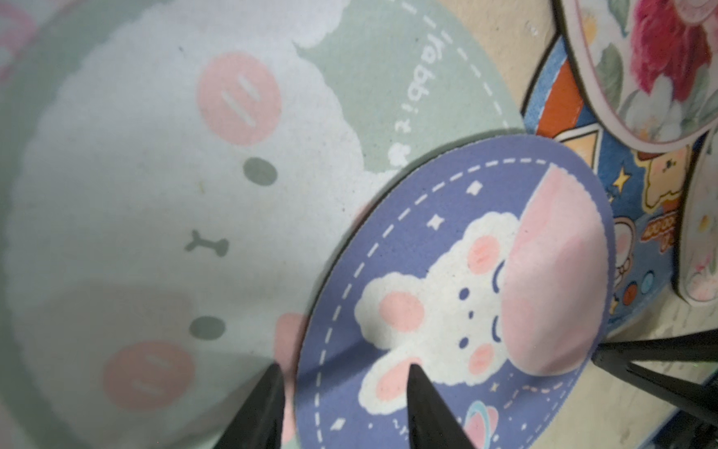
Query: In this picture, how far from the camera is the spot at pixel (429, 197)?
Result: 4.0 inches
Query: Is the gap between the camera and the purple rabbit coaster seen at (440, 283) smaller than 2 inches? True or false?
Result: false
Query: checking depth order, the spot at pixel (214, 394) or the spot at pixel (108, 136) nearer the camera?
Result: the spot at pixel (108, 136)
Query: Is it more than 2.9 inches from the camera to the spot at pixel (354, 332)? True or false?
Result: true
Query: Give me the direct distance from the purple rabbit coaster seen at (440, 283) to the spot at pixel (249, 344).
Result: 2.9 inches
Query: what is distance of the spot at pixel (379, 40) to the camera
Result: 3.3 inches
